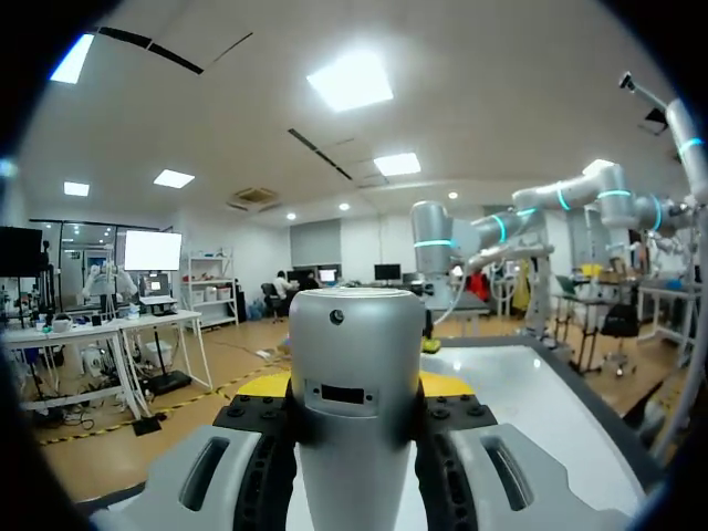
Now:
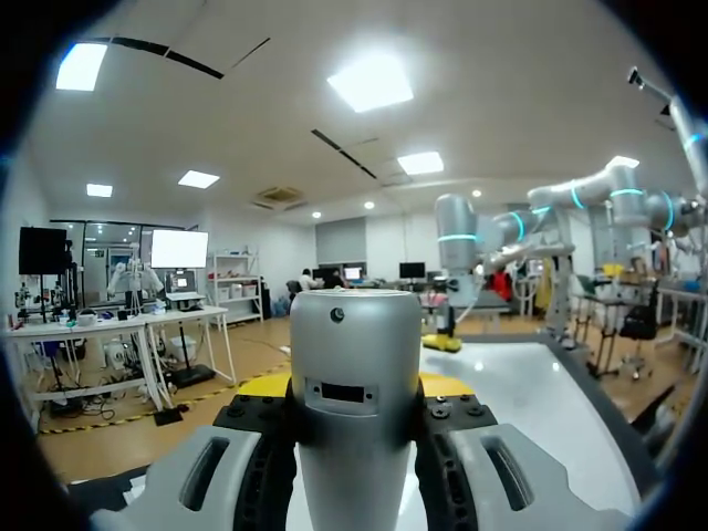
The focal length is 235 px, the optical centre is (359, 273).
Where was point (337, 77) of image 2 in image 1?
[318, 76]
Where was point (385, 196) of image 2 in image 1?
[361, 197]
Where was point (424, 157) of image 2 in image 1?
[401, 158]
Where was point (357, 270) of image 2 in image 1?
[332, 272]
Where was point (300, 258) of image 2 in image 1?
[274, 260]
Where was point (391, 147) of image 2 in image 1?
[367, 148]
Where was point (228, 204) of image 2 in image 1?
[203, 204]
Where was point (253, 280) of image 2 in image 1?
[228, 283]
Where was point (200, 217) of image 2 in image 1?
[175, 218]
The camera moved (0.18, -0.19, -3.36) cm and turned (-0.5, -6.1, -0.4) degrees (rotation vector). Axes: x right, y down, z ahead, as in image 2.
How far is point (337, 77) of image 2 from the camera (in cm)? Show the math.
Same point in image 1: (318, 76)
Lens distortion: too large to triangulate
Estimated depth: about 138.2 cm
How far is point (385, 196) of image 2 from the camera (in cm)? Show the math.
Same point in image 1: (361, 197)
Lens distortion: small
Corrected for the turn = (361, 197) rotated by (0.5, 6.1, 0.4) degrees = (387, 194)
Parallax in x = 387 - 385 = 2 px, too small to triangulate
Estimated depth: about 449.1 cm
